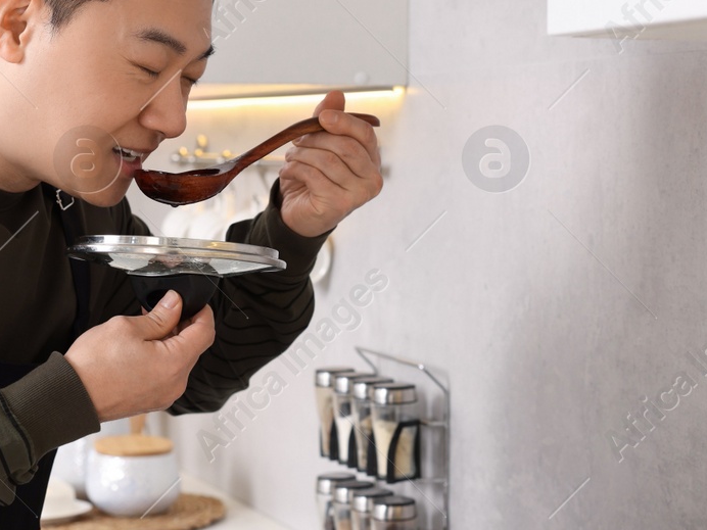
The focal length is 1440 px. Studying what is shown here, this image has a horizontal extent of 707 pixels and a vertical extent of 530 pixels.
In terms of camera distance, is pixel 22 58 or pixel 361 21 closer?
pixel 22 58

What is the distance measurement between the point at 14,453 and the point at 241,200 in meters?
1.35

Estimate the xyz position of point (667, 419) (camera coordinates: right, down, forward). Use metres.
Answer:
(0.29, 0.14, 1.35)

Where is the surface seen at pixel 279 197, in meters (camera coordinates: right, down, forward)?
(-0.08, -0.07, 1.49)

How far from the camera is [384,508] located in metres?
1.76

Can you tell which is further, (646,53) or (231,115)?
(231,115)

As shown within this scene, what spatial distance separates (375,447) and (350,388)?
85 millimetres

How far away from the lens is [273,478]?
2351 mm

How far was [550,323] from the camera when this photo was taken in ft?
5.11

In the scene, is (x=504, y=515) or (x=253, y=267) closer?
(x=253, y=267)

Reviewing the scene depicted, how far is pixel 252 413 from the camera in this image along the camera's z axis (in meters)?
2.41

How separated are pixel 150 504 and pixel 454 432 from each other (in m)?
0.70

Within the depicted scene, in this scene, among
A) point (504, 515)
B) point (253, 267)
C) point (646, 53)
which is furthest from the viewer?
point (504, 515)

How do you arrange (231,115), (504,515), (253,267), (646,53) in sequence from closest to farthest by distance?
(253,267) < (646,53) < (504,515) < (231,115)

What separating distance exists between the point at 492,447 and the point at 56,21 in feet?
2.52

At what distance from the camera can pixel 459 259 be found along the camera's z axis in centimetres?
177

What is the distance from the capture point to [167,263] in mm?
1153

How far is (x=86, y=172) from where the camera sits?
1212 mm

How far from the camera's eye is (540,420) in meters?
1.58

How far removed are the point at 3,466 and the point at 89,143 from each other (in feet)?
0.94

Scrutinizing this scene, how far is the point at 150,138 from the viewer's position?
121cm

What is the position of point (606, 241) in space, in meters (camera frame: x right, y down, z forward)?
(0.25, -0.02, 1.45)

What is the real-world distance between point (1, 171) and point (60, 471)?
1.34 m
